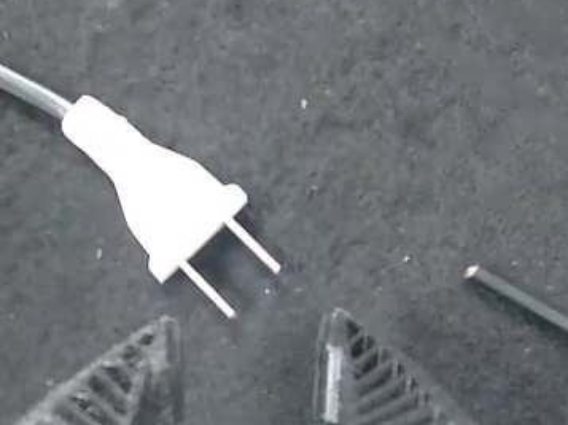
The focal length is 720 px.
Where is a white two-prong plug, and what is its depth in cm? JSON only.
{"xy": [175, 204], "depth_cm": 14.4}
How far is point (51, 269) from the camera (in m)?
0.15
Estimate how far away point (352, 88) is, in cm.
15.5
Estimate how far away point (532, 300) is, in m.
0.15
